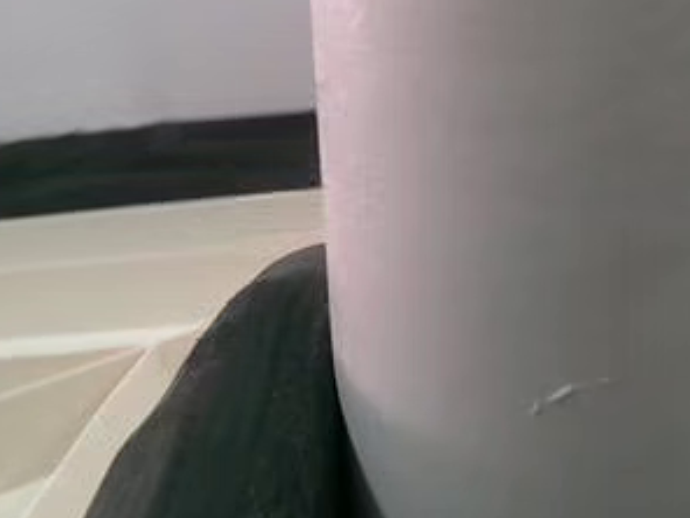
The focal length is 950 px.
the camera and pixel 269,432 more than 3 centimeters apart? Format: JSON Answer: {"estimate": true}
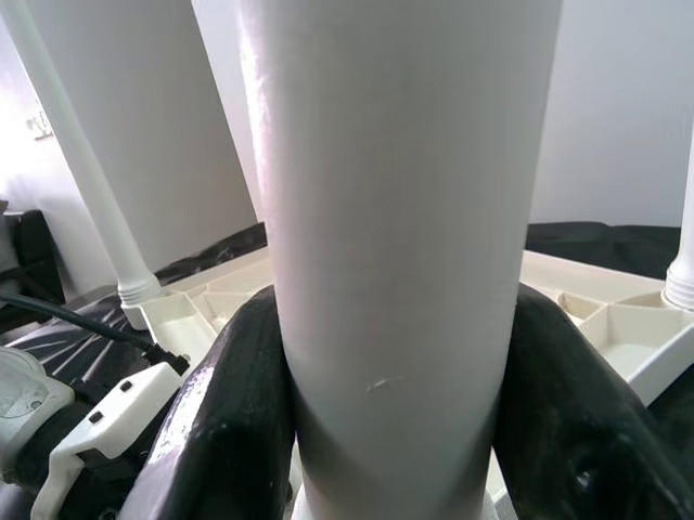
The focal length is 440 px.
the camera and pixel 120,311 more than 40 centimeters apart? Format: JSON Answer: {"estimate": true}
